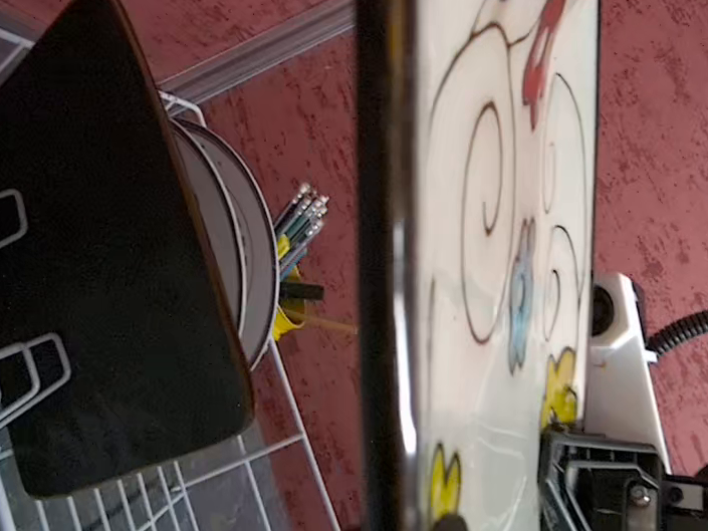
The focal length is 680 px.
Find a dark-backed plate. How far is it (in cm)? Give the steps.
Position in the image: (105, 264)
Endpoints: (22, 58), (148, 465)
Apparent span = sqrt((148 - 22)**2 + (465 - 58)**2) = 426 px
Real span ~ 20.3 cm
Distance = focal length * real span / apparent span = 680 * 20.3 / 426 = 32.4 cm
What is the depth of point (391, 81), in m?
0.060
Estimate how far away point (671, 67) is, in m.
0.801
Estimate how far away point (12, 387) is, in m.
0.385
